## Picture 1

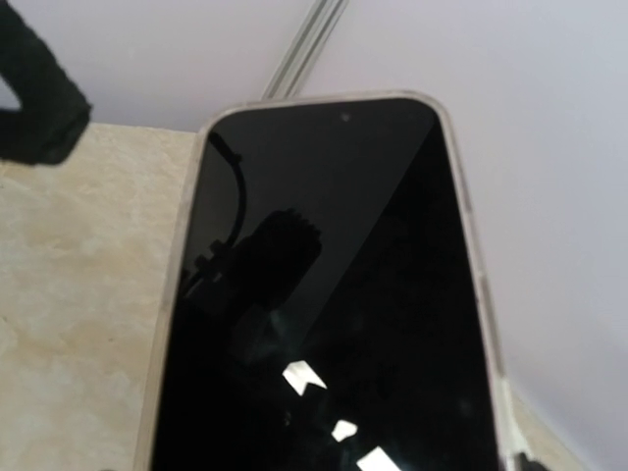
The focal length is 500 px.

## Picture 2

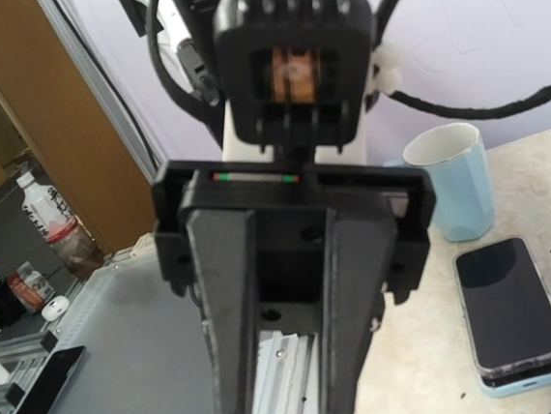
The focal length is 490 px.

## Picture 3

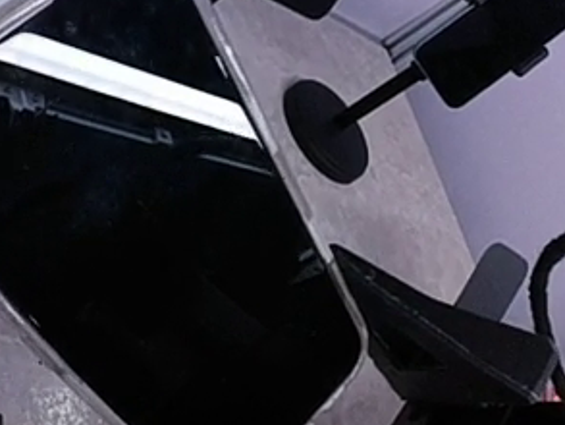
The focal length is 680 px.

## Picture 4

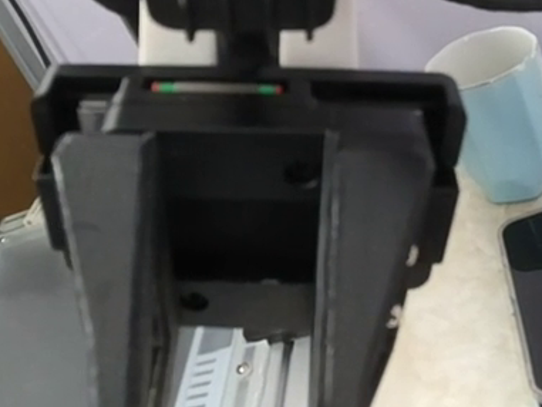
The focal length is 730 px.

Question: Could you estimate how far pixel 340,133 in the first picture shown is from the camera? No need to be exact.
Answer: About 0.14 metres.

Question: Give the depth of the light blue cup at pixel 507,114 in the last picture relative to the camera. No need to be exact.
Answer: I'd estimate 0.47 metres.

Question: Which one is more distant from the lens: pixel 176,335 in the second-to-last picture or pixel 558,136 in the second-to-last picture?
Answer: Looks like pixel 558,136 in the second-to-last picture.

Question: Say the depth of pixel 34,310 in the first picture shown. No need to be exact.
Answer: Roughly 0.30 metres.

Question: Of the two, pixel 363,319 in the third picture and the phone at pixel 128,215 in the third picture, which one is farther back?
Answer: Pixel 363,319 in the third picture, I'd say.

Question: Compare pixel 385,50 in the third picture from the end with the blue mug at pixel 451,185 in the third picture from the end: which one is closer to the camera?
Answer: Pixel 385,50 in the third picture from the end is the nearer one.

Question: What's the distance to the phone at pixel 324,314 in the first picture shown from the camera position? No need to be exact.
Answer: Estimated at 0.11 metres.

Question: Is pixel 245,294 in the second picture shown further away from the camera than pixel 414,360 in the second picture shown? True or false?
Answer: false

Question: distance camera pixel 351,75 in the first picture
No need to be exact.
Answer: That's 0.68 metres.

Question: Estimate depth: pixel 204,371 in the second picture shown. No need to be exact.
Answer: 0.54 metres from the camera.

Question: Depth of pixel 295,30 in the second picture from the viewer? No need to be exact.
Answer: 0.10 metres, roughly.

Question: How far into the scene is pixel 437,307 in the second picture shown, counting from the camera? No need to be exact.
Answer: Roughly 0.46 metres.

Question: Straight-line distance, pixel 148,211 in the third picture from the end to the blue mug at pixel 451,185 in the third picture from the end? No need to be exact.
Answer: Looks like 1.27 metres.

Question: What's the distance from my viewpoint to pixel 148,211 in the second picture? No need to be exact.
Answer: Depth: 1.60 metres.

